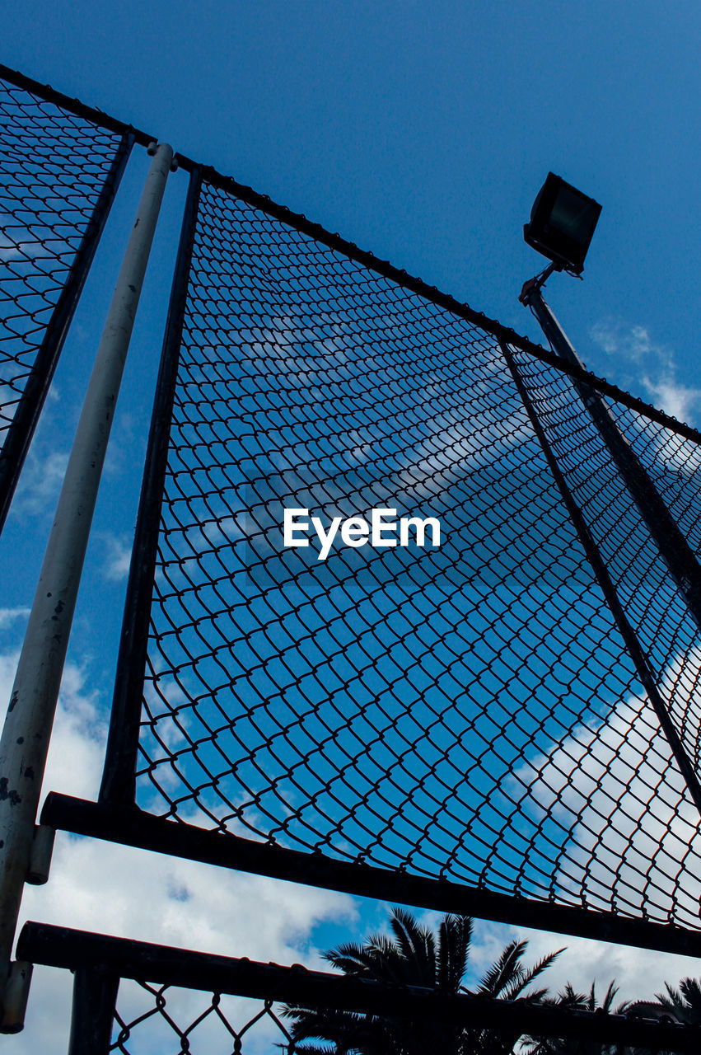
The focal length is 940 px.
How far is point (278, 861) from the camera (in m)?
1.761
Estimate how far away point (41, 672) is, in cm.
169.3
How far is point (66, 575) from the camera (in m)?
1.790
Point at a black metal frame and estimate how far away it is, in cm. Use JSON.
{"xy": [147, 537], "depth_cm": 192.9}
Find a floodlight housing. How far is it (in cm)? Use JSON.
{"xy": [562, 224], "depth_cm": 425.5}
